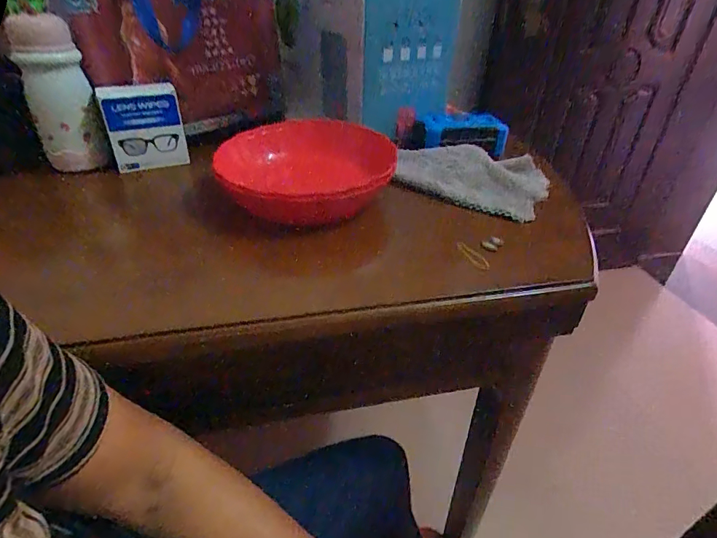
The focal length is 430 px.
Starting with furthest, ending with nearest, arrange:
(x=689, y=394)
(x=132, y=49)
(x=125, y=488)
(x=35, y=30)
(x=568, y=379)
1. (x=568, y=379)
2. (x=689, y=394)
3. (x=132, y=49)
4. (x=35, y=30)
5. (x=125, y=488)

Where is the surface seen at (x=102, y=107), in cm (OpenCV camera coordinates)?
(-32.8, -20.7, 55.1)

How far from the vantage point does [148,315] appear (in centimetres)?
65.9

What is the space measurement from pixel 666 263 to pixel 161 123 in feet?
6.120

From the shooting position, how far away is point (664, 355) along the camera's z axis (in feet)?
5.493

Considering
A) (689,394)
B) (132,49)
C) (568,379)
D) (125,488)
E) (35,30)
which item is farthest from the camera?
(568,379)

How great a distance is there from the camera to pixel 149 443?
1.093ft

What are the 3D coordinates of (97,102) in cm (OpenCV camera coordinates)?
(-33.3, -21.2, 54.9)

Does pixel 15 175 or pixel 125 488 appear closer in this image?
pixel 125 488

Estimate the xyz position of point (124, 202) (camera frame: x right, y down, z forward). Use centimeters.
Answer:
(-32.9, -9.4, 60.8)

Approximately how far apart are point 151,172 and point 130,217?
0.240 feet

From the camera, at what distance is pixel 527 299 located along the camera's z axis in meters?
0.425

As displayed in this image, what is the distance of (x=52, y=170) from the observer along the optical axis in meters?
0.575

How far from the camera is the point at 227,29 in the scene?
60.5 centimetres

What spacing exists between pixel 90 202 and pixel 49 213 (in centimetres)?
5.1

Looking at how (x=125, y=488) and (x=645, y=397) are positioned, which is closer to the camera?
(x=125, y=488)

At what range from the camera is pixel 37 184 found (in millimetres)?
570

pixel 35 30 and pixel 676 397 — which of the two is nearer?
pixel 35 30

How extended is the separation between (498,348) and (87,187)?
574 mm

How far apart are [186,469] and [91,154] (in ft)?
1.471

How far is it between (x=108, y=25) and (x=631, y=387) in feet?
6.489

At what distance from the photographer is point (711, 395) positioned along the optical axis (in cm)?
152.9

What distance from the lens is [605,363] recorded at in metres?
1.815
